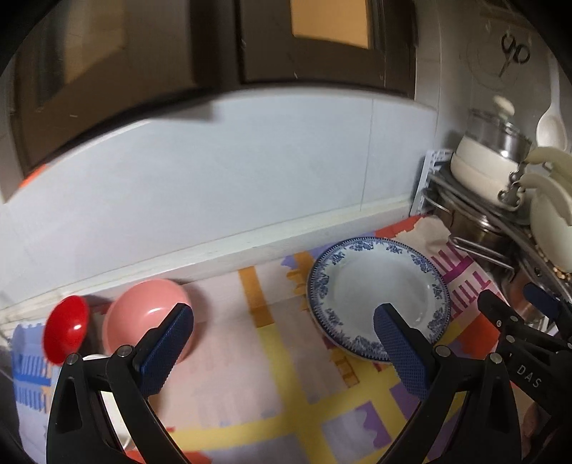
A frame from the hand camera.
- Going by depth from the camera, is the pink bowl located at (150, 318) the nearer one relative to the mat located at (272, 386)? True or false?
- false
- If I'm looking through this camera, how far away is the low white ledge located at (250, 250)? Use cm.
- 31.6 cm, roughly.
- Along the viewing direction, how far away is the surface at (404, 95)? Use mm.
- 317 mm or so.
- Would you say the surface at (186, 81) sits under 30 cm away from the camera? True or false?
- true
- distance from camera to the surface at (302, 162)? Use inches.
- Somewhere near 10.9 in.
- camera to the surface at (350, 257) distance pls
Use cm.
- 33.5 cm.
